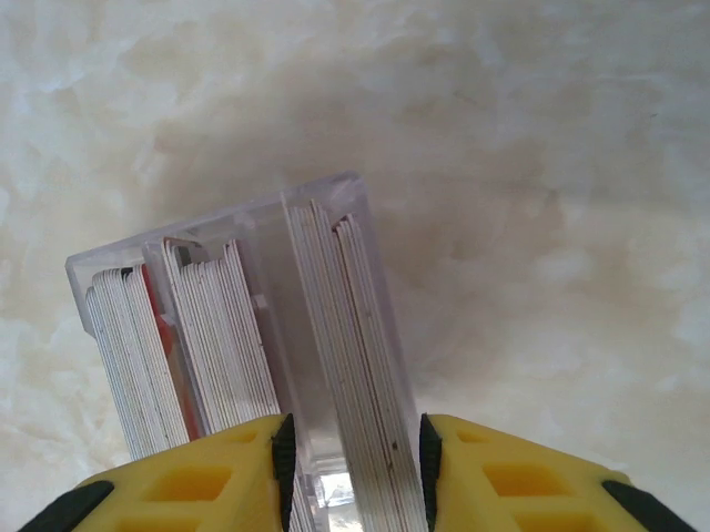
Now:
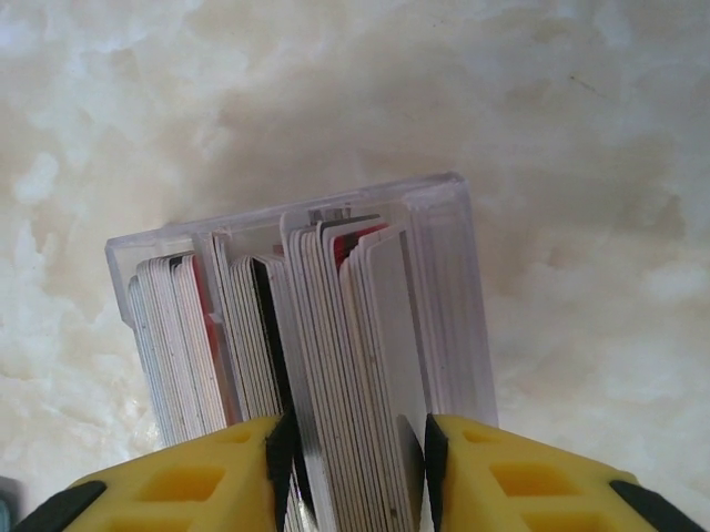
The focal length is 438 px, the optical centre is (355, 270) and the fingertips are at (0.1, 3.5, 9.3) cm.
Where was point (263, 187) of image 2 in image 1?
[199, 204]
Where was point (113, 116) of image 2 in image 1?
[59, 149]
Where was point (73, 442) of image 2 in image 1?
[35, 460]
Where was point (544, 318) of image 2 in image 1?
[453, 307]
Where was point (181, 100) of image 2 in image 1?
[119, 131]
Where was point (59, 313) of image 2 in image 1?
[15, 335]
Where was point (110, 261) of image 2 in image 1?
[70, 275]
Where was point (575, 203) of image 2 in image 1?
[470, 202]
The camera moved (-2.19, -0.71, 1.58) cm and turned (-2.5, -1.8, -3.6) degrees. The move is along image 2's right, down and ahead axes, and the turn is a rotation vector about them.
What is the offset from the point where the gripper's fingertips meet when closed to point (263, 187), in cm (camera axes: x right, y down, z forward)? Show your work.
Same point in image 1: (199, 204)
Lens distortion: small
With the camera's turn undone = (199, 204) rotated by (2.5, 1.8, 3.6) degrees = (218, 176)
Disparity in x = 218 - 263 = -45 px
Pixels from centre = 218 - 355 = -137 px
Depth = (focal length · move right - pixels from centre · move ahead) / disparity = (438 · (-2.19) - (-137) · 1.58) / (-45) = (-959.22 - (-216.46)) / (-45) = -742.76 / (-45) = 16.5 cm
Right of the camera = (x - centre x) · depth / focal length = (263 - 355) · 16.5 / 438 = -3.5 cm
Down from the camera = (y - centre y) · depth / focal length = (187 - 270) · 16.5 / 438 = -3.1 cm
Offset = (right, down, depth) - fingertips = (-3.5, -3.1, 16.5) - (0.1, 3.5, 9.3) = (-3.6, -6.6, 7.2) cm
Between the fingers? no
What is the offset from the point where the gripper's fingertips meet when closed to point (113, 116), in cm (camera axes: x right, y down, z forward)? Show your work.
Same point in image 1: (59, 149)
Lens distortion: small
With the camera's turn undone = (59, 149) rotated by (2.5, 1.8, 3.6) degrees = (83, 113)
Disparity in x = 83 - 113 = -30 px
Pixels from centre = 83 - 355 = -272 px
Depth = (focal length · move right - pixels from centre · move ahead) / disparity = (438 · (-2.19) - (-272) · 1.58) / (-30) = (-959.22 - (-429.76)) / (-30) = -529.46 / (-30) = 17.6 cm
Right of the camera = (x - centre x) · depth / focal length = (113 - 355) · 17.6 / 438 = -9.7 cm
Down from the camera = (y - centre y) · depth / focal length = (116 - 270) · 17.6 / 438 = -6.2 cm
Offset = (right, down, depth) - fingertips = (-9.7, -6.2, 17.6) - (0.1, 3.5, 9.3) = (-9.8, -9.7, 8.3) cm
Between the fingers? no
